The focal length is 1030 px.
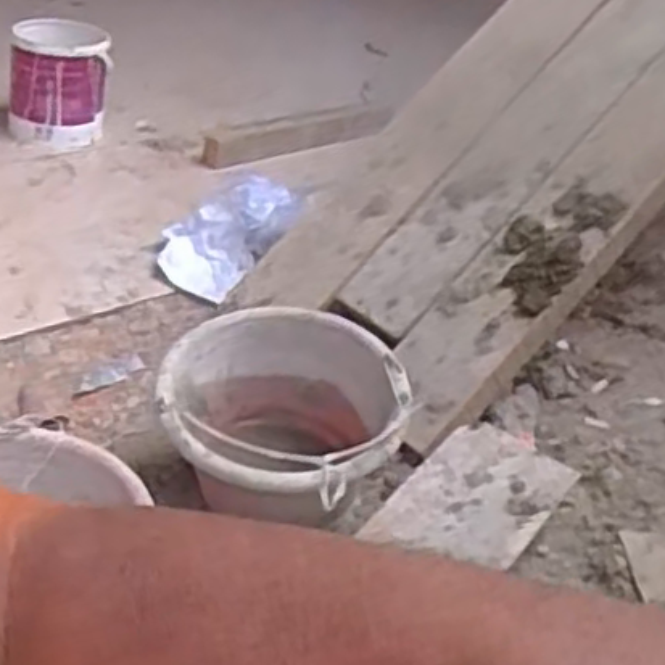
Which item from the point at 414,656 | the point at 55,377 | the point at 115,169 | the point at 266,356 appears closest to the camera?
the point at 414,656

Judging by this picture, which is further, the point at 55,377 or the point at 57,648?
the point at 55,377

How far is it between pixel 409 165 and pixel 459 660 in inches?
41.90

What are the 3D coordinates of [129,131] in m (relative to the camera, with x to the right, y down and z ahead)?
(-0.397, -0.394, 1.949)

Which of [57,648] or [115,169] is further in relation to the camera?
[115,169]

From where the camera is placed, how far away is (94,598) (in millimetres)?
315

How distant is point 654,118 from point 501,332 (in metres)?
0.317

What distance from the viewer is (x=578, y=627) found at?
300 mm

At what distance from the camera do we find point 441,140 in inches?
51.93

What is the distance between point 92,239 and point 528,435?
2.370 ft

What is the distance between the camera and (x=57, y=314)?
1.371 metres

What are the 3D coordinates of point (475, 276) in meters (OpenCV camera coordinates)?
(0.165, -0.068, 1.218)

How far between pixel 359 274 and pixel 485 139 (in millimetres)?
235

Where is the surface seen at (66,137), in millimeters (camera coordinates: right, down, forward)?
(-485, -356, 1812)

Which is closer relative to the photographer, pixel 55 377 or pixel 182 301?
pixel 55 377

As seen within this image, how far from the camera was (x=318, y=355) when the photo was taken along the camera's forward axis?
112.4cm

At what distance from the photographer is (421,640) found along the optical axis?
11.89 inches

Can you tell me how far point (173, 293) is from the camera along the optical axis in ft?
4.737

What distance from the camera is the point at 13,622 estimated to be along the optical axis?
12.29 inches

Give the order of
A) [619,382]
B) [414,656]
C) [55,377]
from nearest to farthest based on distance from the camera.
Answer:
[414,656] < [55,377] < [619,382]

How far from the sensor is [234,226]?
1519 millimetres

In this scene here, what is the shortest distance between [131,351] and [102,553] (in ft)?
3.318

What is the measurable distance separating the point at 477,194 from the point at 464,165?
0.151ft
